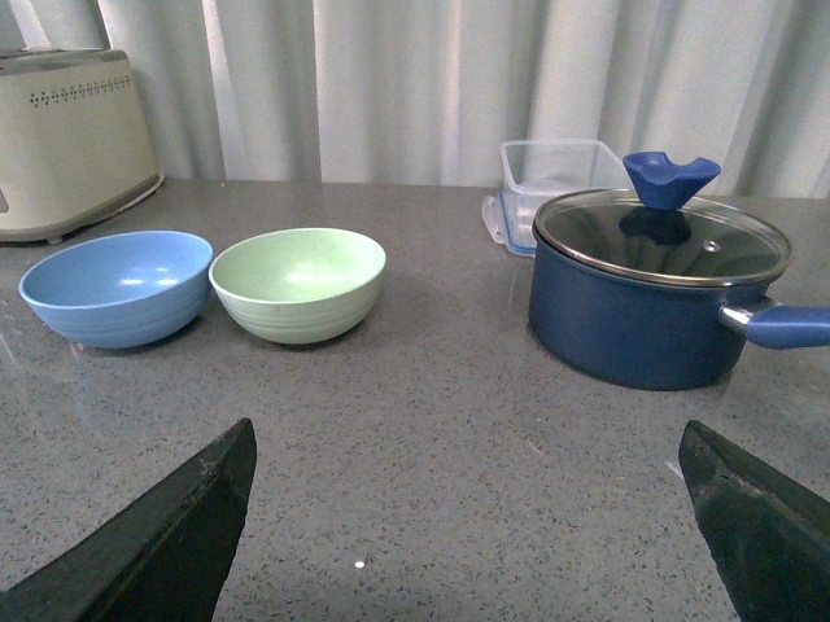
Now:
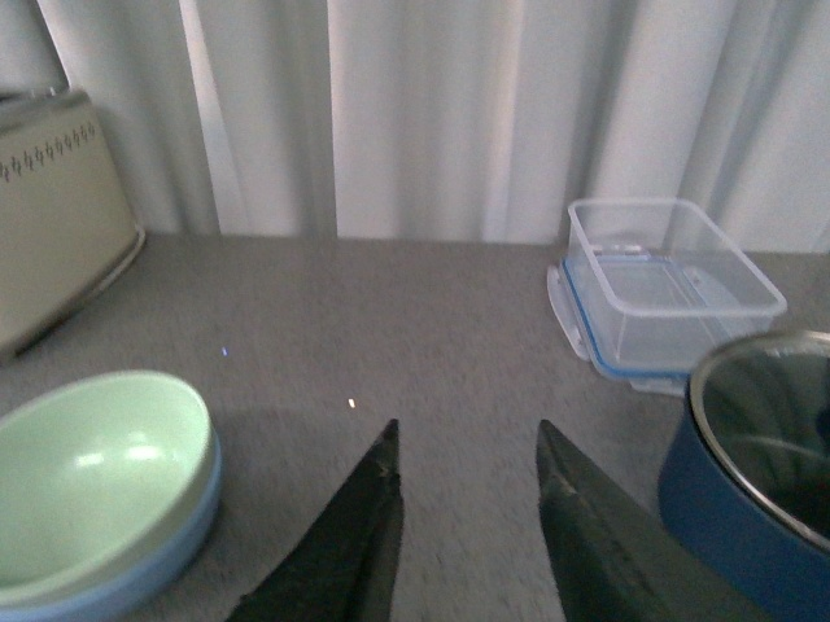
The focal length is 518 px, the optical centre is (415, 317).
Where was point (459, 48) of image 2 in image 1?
[416, 22]
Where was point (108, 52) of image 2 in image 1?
[142, 23]
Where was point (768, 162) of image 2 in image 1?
[668, 115]
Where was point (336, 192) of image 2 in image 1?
[320, 142]
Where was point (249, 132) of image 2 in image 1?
[250, 90]
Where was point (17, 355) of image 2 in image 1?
[63, 239]
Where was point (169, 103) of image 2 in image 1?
[188, 67]
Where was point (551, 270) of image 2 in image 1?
[488, 197]
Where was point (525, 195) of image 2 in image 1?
[473, 143]
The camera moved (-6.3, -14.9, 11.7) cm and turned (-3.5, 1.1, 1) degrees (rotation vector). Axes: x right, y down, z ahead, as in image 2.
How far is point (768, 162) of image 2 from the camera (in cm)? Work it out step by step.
In image 1: (668, 115)
Lens distortion: small
Without the rotation = (668, 115) rotated by (3.5, -1.1, -1) degrees = (658, 75)
Disparity in x = 658 - 768 = -110 px
Pixels from centre = 658 - 415 = 243 px
Depth = (focal length * move right - pixels from centre * move ahead) / disparity = (518 * (-6.3) - 243 * 11.7) / (-110) = (-3263.4 - 2843.1) / (-110) = -6106.5 / (-110) = 55.5 cm
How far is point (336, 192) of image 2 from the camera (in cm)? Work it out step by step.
In image 1: (320, 142)
Lens distortion: small
Without the rotation = (320, 142) rotated by (3.5, -1.1, -1) degrees = (304, 107)
Disparity in y = 107 - 192 = -85 px
Pixels from centre = 107 - 317 = -210 px
Depth = (focal length * move down - pixels from centre * move ahead) / disparity = (518 * (-14.9) - (-210) * 11.7) / (-85) = (-7718.2 - (-2457)) / (-85) = -5261.2 / (-85) = 61.9 cm
